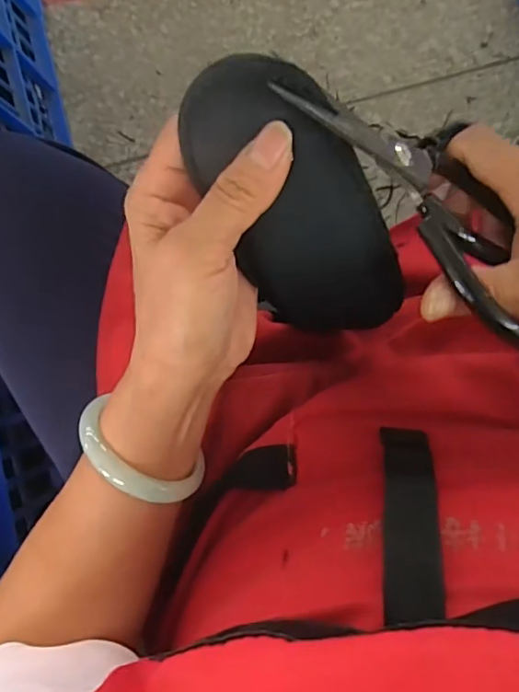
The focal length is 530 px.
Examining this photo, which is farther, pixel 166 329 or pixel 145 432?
pixel 145 432

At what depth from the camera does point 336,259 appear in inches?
9.60

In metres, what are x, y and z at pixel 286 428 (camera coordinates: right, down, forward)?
(0.016, 0.050, 0.321)

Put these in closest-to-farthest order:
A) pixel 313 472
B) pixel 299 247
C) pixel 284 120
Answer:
pixel 284 120 → pixel 299 247 → pixel 313 472

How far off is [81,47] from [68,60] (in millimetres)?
29

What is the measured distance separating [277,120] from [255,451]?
188 mm

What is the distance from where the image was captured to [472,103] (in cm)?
76.6

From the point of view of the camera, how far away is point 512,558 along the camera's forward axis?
8.85 inches

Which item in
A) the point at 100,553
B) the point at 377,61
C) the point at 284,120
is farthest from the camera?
the point at 377,61

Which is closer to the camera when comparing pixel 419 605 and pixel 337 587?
pixel 419 605

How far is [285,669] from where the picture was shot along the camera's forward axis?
0.582 ft

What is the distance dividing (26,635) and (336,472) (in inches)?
6.98

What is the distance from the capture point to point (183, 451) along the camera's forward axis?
272mm

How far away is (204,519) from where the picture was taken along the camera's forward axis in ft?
1.082

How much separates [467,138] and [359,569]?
0.204m

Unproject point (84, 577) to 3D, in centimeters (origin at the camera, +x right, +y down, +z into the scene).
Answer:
(-8.7, 11.5, 26.6)

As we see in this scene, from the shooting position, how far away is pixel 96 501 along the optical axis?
26.2 cm

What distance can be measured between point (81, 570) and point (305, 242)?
0.637ft

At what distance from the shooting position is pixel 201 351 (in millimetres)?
225

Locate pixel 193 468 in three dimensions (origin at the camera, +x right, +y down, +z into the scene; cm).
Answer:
(-3.5, 6.5, 28.3)

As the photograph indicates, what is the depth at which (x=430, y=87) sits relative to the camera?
30.02 inches

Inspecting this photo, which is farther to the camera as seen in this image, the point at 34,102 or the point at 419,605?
the point at 34,102

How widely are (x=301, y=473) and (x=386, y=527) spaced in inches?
2.77
